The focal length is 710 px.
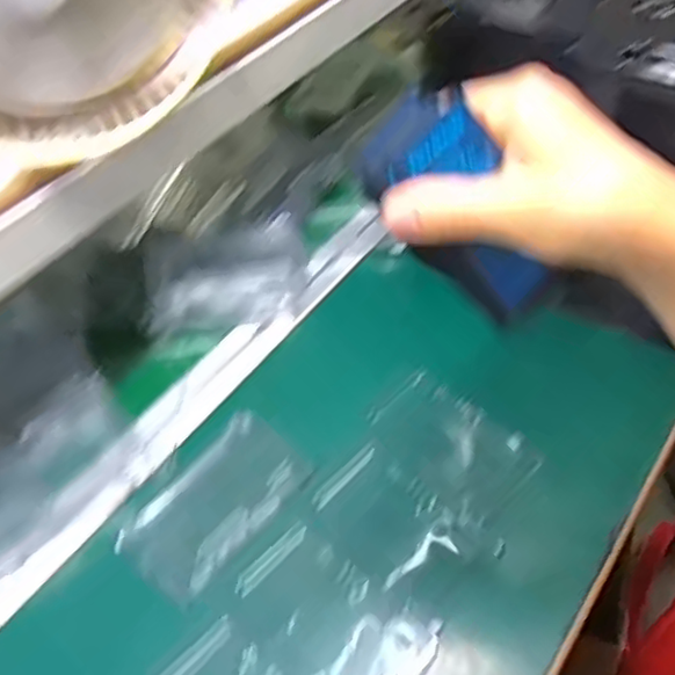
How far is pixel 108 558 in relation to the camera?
0.482m

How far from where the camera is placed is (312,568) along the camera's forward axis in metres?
0.465

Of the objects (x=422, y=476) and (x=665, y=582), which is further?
(x=665, y=582)

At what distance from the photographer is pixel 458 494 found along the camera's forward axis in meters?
0.500

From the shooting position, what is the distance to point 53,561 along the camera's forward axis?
49.1 cm

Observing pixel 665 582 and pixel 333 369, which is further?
pixel 665 582

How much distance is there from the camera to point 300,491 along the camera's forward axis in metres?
0.502

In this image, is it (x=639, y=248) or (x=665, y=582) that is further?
(x=665, y=582)

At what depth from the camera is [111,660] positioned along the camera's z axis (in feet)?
1.421

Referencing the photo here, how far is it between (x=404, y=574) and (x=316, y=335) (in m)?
0.200

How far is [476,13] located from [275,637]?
431 mm

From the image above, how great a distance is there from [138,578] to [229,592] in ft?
0.204

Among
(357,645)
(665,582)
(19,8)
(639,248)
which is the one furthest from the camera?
(665,582)

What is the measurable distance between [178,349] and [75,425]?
105 millimetres

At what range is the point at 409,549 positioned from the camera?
0.474 m

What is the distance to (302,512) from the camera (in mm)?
491

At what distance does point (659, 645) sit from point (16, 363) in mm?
813

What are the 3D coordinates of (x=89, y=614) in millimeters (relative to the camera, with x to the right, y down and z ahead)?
(-158, 176, 455)

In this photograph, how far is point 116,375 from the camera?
1.848 feet

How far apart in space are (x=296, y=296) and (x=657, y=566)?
0.832 meters

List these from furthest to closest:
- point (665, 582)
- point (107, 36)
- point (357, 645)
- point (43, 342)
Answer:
1. point (665, 582)
2. point (43, 342)
3. point (357, 645)
4. point (107, 36)

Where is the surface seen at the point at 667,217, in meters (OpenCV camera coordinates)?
(0.138, -0.050, 0.299)

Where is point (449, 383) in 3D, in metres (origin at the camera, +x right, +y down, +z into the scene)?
(0.086, 0.035, 0.550)
